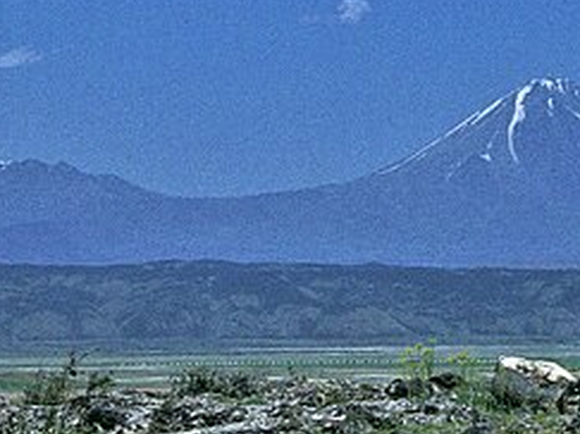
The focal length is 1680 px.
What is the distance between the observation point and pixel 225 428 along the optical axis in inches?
1085

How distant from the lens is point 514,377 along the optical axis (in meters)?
31.8

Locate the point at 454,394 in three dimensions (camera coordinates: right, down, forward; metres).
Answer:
(3.16, 3.44, 32.84)

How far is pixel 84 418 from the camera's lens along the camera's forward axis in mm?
30623

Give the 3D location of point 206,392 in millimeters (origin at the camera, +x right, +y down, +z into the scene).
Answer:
(-1755, 3696, 35267)

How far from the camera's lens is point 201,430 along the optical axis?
2759cm

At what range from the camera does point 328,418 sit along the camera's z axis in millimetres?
28583

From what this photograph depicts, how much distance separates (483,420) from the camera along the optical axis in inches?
1112

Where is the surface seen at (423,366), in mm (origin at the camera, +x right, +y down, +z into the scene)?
(2958, 3327, 37780)

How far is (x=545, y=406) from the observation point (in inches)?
1213

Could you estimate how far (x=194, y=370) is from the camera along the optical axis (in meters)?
36.3

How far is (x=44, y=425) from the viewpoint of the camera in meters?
29.0
